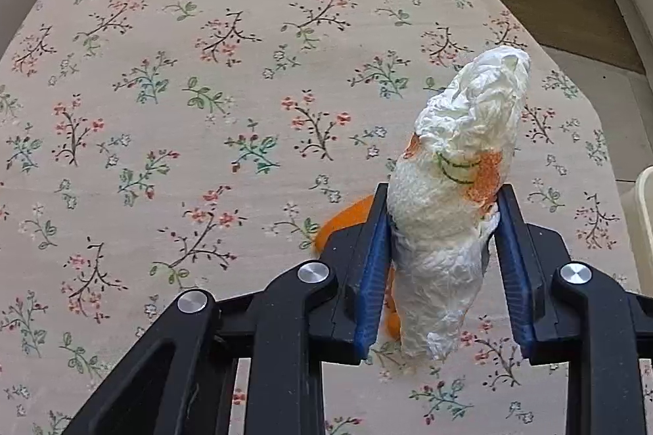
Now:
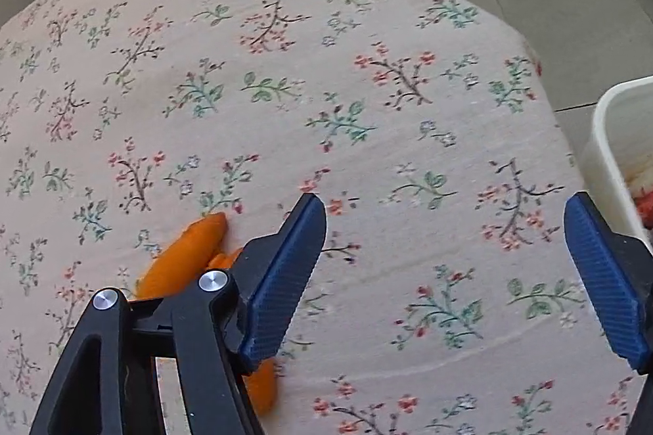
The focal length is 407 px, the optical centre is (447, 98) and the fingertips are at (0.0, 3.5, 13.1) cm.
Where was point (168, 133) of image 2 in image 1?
[354, 100]
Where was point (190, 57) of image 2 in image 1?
[378, 44]
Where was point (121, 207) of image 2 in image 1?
[296, 149]
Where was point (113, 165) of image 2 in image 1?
[288, 109]
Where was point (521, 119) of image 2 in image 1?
[601, 171]
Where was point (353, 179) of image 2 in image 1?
[508, 179]
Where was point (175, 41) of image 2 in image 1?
[362, 24]
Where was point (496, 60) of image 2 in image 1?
[589, 128]
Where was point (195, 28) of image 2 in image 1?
[380, 20]
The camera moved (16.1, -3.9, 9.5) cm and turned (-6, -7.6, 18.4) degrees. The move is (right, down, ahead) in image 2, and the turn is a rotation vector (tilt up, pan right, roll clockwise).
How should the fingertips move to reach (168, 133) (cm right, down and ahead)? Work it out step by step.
Same point in image 1: (354, 100)
Lens distortion: too large to triangulate
Estimated depth ≈ 23.4 cm
Right of the camera ≈ -19.4 cm
Down from the camera ≈ 2.5 cm
Offset = (right, down, depth) − fingertips = (-19.4, 2.5, 23.4) − (0.0, 3.5, 13.1) = (-19.4, -1.0, 10.3) cm
Between the fingers? no
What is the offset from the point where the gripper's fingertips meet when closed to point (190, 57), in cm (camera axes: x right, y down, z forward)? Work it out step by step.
Same point in image 1: (378, 44)
Lens distortion: too large to triangulate
Estimated depth ≈ 26.2 cm
Right of the camera ≈ -19.4 cm
Down from the camera ≈ -3.1 cm
Offset = (right, down, depth) − fingertips = (-19.4, -3.1, 26.2) − (0.0, 3.5, 13.1) = (-19.4, -6.6, 13.1) cm
Between the fingers? no
